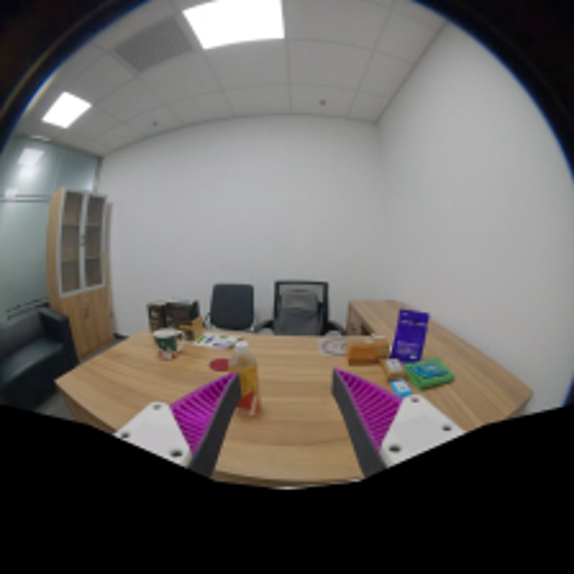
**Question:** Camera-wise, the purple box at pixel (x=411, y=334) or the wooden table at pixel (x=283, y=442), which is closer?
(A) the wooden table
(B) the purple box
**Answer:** (A) the wooden table

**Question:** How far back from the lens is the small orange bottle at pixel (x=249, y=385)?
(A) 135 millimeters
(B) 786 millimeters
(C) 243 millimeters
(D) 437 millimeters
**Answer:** (D) 437 millimeters

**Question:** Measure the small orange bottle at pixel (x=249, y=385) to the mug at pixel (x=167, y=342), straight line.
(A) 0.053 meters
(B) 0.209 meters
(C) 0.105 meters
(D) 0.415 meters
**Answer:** (D) 0.415 meters

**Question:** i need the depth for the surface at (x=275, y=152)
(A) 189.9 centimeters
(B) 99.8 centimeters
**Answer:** (A) 189.9 centimeters

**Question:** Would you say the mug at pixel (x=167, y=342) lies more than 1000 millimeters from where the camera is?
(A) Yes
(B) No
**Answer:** (B) No

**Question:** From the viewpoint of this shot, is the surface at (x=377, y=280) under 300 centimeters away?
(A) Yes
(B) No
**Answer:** (A) Yes

